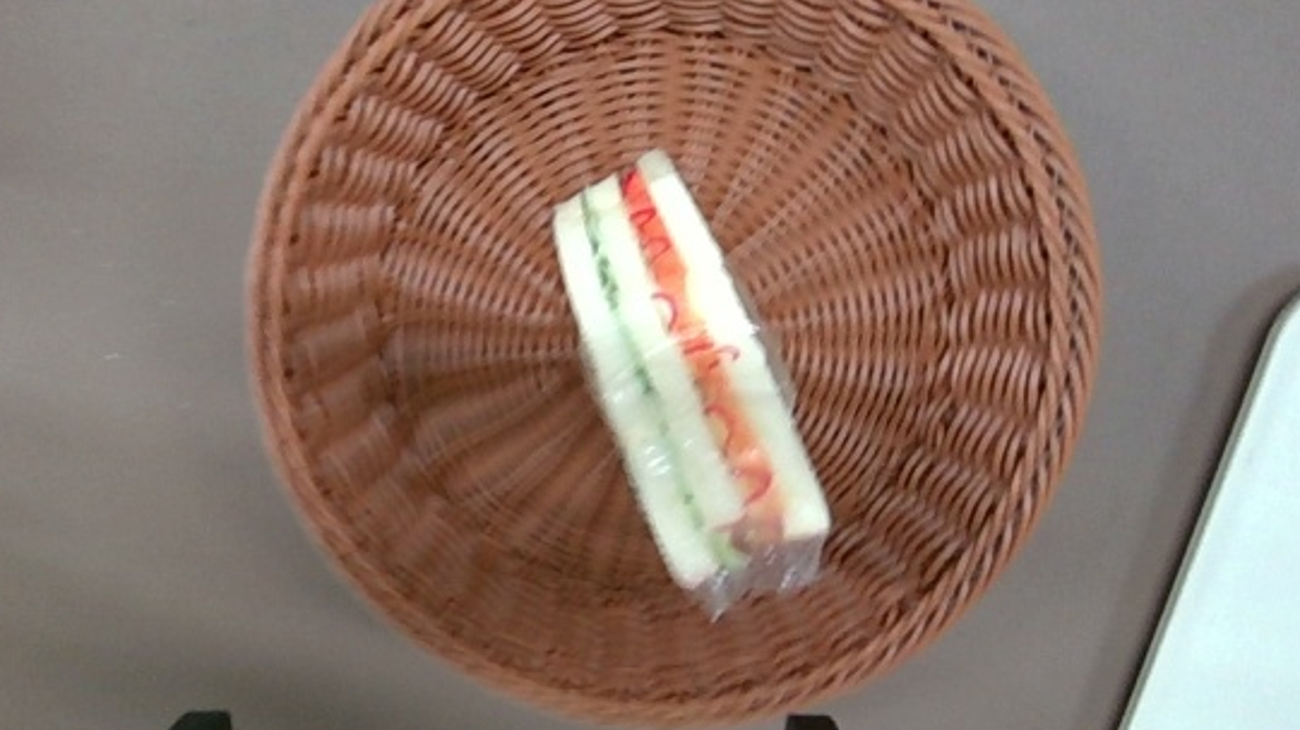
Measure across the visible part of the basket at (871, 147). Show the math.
True size ≈ 28.8 cm
Edges: (251, 307), (1099, 307)
Size in the image = 1099 - 251 = 848 px
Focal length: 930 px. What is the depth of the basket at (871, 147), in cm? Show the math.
Depth = focal length · true size / size in the image = 930 · 28.8 / 848 = 31.6 cm
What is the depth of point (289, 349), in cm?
33.7
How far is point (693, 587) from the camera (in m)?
0.263
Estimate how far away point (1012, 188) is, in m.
0.307
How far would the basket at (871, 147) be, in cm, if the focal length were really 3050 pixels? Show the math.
Depth = focal length · true size / size in the image = 3050 · 28.8 / 848 = 103.6 cm
